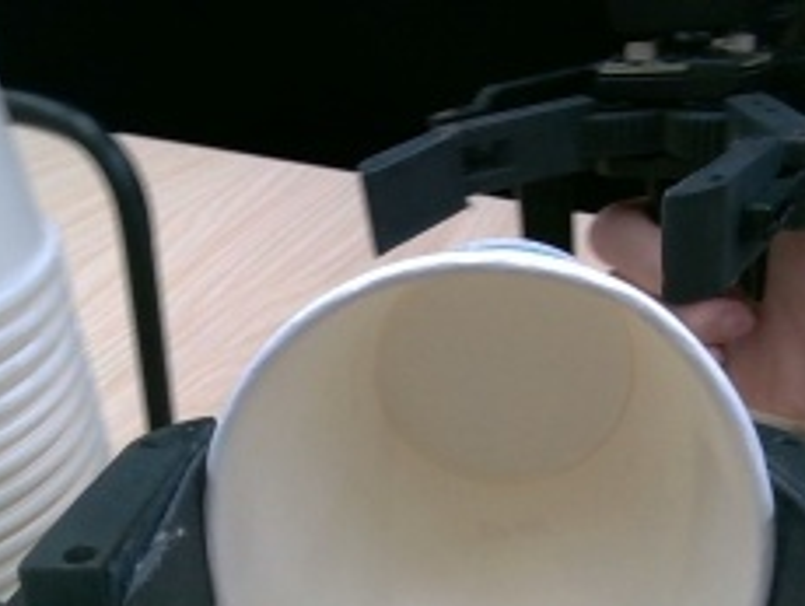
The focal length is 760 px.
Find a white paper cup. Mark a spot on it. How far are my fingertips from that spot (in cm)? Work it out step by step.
Where the fingertips would meet: at (453, 471), depth ≈ 11.4 cm
White paper cup: at (488, 488), depth ≈ 14.2 cm
Forward = object depth - fingertip depth = 14.2 - 11.4 = 2.8 cm
Right of the fingertips ≈ 0.9 cm
Down from the fingertips ≈ 0.5 cm
Straight-line distance = √(forward² + right² + down²) = √(2.8² + 0.9² + 0.5²) = 3.0 cm
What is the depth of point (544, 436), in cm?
13.9
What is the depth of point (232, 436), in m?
0.085
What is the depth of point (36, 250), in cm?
12.9
